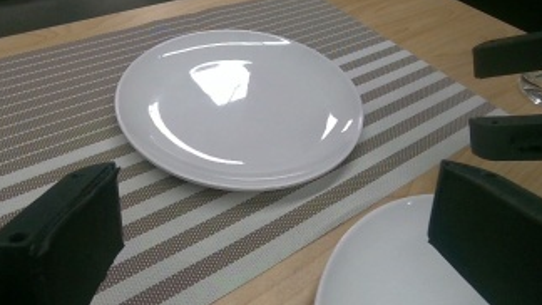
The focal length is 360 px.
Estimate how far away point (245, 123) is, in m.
0.298
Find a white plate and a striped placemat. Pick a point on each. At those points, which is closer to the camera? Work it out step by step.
White plate: at (240, 106), depth: about 31.1 cm
Striped placemat: at (7, 124), depth: about 28.2 cm
Compare the depths: 28.2 < 31.1
Closer to the camera: striped placemat
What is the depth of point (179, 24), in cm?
40.3
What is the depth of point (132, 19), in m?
0.404
